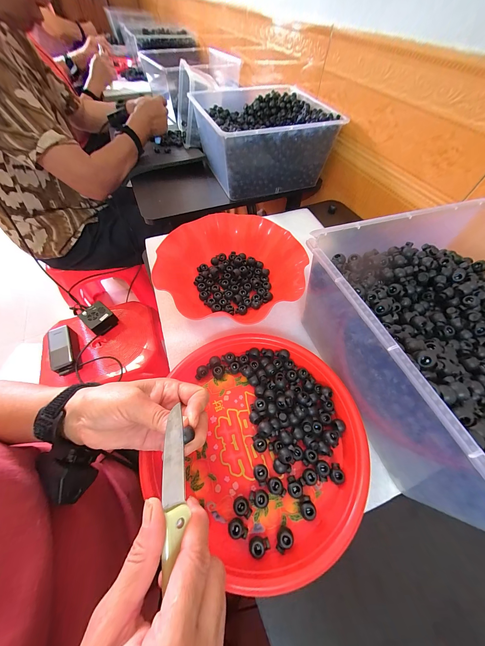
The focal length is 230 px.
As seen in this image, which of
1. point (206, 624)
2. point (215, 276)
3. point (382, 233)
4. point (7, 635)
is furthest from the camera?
point (215, 276)

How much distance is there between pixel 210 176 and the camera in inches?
25.47

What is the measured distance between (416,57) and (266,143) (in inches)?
10.27

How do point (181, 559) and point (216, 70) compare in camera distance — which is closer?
point (181, 559)

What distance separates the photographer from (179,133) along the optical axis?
0.707m

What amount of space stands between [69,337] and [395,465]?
0.767 meters

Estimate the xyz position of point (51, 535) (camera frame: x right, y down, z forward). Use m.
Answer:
(-0.178, 0.198, 0.210)

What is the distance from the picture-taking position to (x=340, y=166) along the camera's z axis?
1.819ft

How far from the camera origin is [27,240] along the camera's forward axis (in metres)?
0.670

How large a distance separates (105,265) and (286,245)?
733mm

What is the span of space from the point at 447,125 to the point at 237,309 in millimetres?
442

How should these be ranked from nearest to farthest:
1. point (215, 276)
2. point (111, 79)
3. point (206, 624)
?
1. point (206, 624)
2. point (215, 276)
3. point (111, 79)

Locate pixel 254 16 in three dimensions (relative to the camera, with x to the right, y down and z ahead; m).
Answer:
(0.034, -0.842, 0.619)

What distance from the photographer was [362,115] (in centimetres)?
47.2

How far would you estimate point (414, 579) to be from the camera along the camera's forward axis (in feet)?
0.710

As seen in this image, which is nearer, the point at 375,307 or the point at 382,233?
the point at 375,307

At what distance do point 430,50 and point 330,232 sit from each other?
0.375 metres

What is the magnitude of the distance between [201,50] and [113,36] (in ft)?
3.903

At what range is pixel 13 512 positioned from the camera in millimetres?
199

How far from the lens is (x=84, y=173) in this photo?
0.544 m

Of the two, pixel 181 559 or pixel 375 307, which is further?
pixel 375 307

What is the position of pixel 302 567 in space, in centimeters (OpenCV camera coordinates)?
(5.1, 21.0, 19.4)

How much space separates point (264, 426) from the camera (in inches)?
9.93
